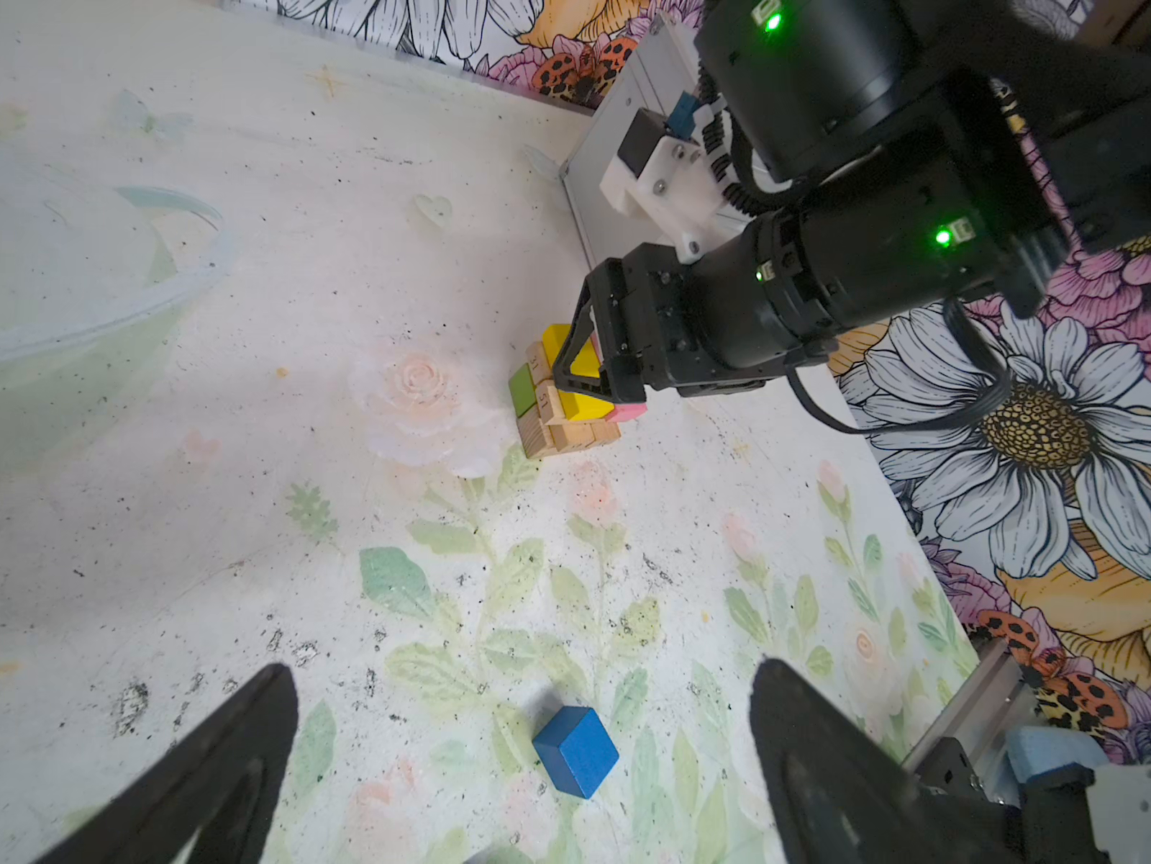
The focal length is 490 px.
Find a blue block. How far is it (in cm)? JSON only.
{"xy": [575, 751], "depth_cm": 26.4}
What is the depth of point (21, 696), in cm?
19.7
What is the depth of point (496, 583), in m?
0.31
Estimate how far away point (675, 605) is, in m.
0.37
